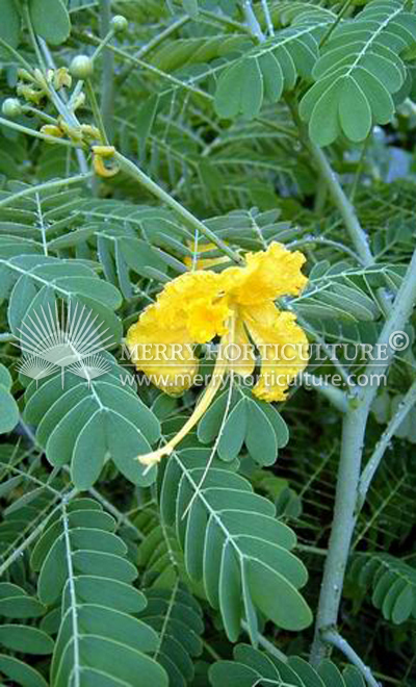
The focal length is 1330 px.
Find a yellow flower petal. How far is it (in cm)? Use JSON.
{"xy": [178, 329], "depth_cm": 36.2}
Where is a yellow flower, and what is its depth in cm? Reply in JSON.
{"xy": [226, 320], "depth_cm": 36.1}
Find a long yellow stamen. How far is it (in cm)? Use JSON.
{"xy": [197, 410], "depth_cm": 34.6}
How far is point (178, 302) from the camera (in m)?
0.353
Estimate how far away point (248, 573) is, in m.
0.330
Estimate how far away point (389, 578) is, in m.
0.433
